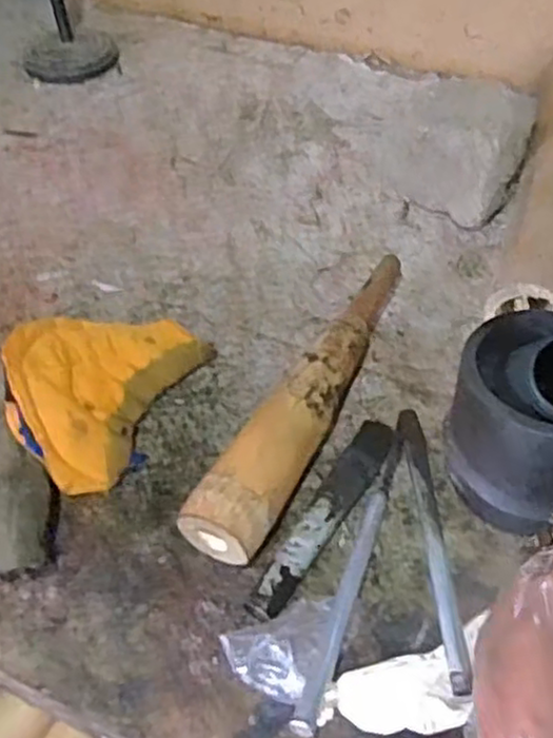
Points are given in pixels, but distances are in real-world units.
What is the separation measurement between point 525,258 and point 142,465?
0.319 m

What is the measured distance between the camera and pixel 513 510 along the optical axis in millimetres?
443

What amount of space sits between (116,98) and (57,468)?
20.03 inches

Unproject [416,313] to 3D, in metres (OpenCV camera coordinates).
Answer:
(0.116, -0.046, 0.609)

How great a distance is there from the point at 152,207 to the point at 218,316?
17.1cm

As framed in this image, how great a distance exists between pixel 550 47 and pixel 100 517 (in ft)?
2.162

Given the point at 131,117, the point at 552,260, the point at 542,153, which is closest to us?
the point at 552,260

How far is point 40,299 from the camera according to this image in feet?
2.081

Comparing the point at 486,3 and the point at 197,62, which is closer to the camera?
the point at 486,3

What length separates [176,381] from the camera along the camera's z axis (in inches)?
22.30

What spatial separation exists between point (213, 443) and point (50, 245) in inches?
10.98

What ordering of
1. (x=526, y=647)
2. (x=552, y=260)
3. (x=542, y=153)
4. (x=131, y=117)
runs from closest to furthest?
(x=526, y=647) → (x=552, y=260) → (x=542, y=153) → (x=131, y=117)

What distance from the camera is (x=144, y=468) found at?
52.1 cm

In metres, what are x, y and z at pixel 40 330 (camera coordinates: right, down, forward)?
(-0.170, -0.028, 0.552)

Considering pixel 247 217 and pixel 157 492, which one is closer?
pixel 157 492

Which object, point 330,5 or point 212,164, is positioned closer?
point 212,164

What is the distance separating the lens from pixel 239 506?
445mm

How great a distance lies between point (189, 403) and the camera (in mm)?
559

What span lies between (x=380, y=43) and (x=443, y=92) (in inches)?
8.95

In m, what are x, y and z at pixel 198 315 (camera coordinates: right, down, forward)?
(-0.064, -0.044, 0.618)

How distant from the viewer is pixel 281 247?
673mm

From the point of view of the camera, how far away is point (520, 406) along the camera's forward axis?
419 mm

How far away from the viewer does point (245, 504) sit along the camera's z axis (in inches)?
17.58
